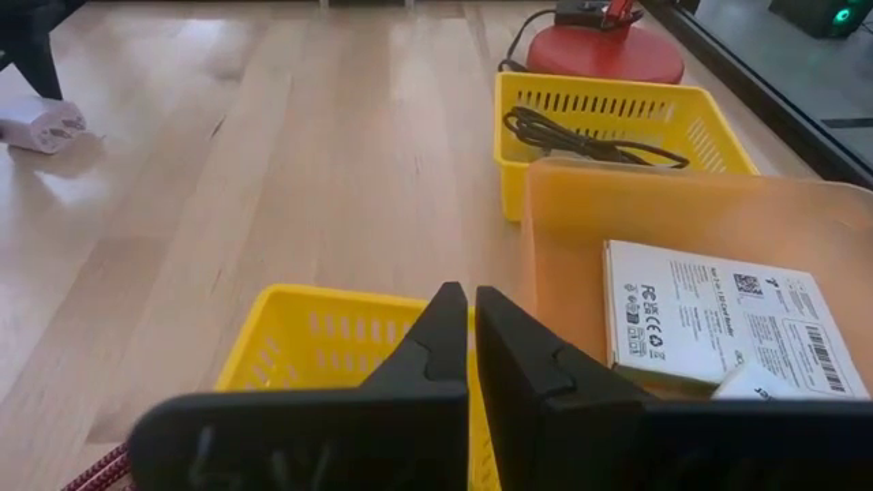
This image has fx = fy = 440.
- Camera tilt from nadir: 42 deg
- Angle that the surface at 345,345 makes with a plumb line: 14 deg
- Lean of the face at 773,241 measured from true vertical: 3 deg
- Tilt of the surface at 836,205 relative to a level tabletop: 63 deg
